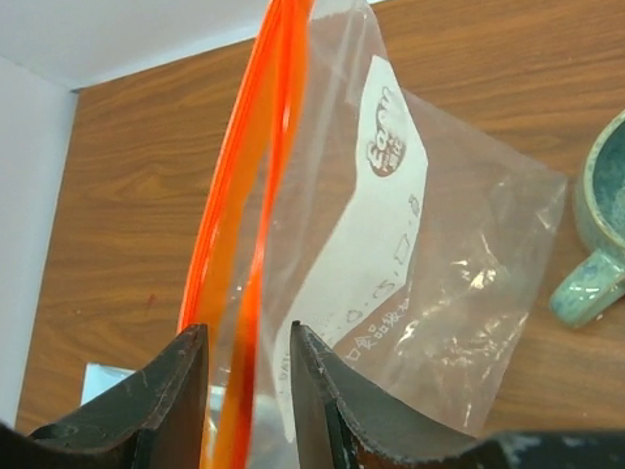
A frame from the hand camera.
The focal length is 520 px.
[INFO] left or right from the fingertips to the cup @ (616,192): Right
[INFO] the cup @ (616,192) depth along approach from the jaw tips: 15.7 cm
